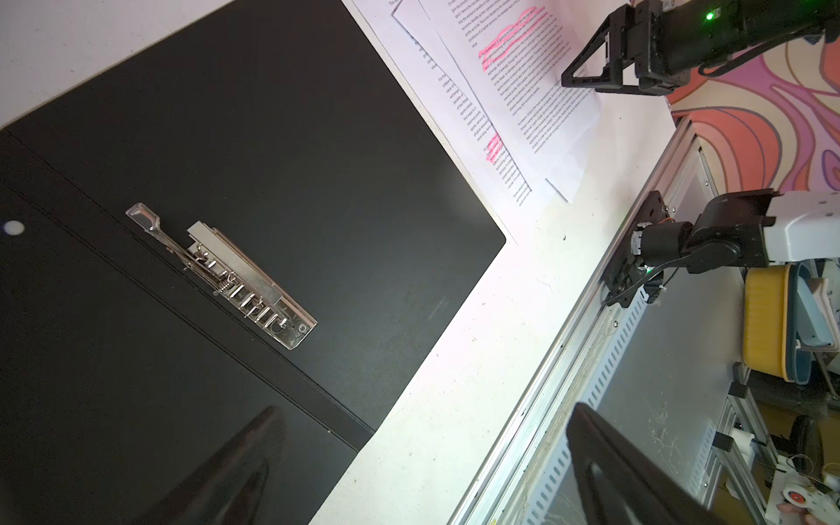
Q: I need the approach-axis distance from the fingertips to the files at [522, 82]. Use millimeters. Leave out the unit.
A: 348
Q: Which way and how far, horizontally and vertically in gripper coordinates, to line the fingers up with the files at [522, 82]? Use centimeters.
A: 12.8 right, then 10.8 up
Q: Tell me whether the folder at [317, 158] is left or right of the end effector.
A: left
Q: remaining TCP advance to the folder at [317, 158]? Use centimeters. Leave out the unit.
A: 19.4
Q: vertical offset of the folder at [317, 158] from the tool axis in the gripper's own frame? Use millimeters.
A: 49 up
